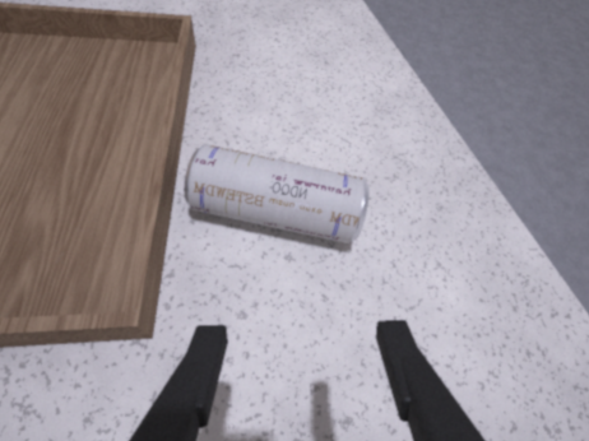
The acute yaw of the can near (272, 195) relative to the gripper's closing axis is 12°.
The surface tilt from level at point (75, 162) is 0°.
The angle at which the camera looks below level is 60°.
